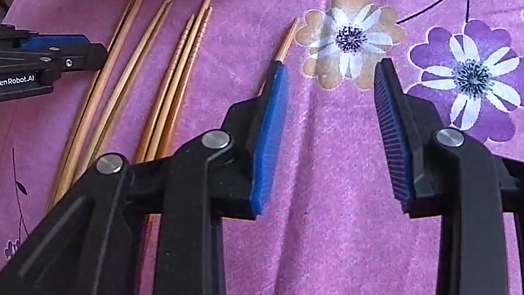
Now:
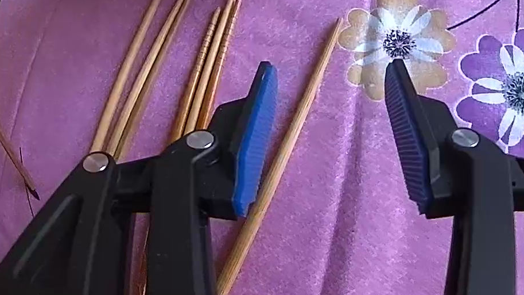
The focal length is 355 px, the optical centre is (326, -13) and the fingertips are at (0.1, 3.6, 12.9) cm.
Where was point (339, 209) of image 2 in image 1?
[293, 192]
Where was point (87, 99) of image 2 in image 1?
[75, 102]
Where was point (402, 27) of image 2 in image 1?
[354, 23]
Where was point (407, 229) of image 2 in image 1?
[359, 213]
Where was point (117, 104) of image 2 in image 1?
[99, 104]
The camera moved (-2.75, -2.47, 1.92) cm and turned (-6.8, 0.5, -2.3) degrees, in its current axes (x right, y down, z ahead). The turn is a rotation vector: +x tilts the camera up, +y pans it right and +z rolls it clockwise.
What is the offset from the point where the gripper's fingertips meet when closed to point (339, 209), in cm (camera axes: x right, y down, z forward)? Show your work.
In image 1: (293, 192)
Lens distortion: too large to triangulate
Depth ≈ 14.7 cm
Right of the camera ≈ 0.6 cm
Down from the camera ≈ 10.7 cm
Offset = (right, down, depth) − fingertips = (0.6, 10.7, 14.7) − (0.1, 3.6, 12.9) = (0.5, 7.1, 1.8) cm
Between the fingers? no
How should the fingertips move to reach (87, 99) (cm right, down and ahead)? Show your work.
In image 1: (75, 102)
Lens distortion: large, but it has little effect on this depth
Without the rotation = (75, 102) rotated by (6.8, -0.5, 2.3) degrees = (74, 48)
Disparity in y = 48 − 99 = -51 px
Pixels from centre = 48 − (-13) = 61 px
Depth = (focal length × move down − pixels from centre × move ahead) / disparity = (355 × (-2.47) − 61 × 1.92) / (-51) = (-876.85 − 117.12) / (-51) = -993.97 / (-51) = 19.5 cm
Right of the camera ≈ -16.5 cm
Down from the camera ≈ 7.7 cm
Offset = (right, down, depth) − fingertips = (-16.5, 7.7, 19.5) − (0.1, 3.6, 12.9) = (-16.6, 4.1, 6.6) cm
Between the fingers? no
